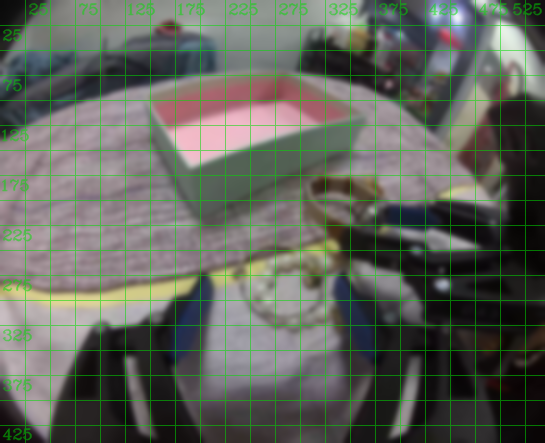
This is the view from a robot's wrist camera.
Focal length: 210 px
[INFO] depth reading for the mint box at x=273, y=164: 15.5 cm
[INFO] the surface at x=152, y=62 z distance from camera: 49.5 cm
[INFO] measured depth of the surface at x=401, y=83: 318.4 cm
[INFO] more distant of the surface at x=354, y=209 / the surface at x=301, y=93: the surface at x=301, y=93
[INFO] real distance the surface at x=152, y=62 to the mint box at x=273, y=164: 75.3 cm
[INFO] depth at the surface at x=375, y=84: 71.4 cm
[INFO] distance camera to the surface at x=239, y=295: 11.8 cm
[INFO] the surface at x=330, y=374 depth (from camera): 9.1 cm
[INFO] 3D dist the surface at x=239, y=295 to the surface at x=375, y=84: 100.9 cm
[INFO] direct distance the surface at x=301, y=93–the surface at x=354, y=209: 18.4 cm
